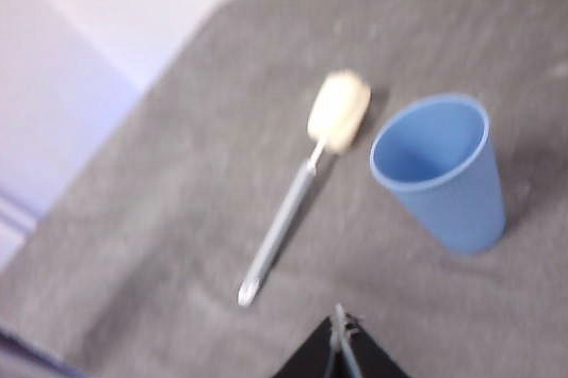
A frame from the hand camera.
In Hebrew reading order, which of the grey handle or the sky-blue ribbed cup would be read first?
the sky-blue ribbed cup
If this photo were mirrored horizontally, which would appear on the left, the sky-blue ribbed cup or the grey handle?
the sky-blue ribbed cup
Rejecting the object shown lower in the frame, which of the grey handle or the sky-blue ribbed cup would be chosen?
the sky-blue ribbed cup
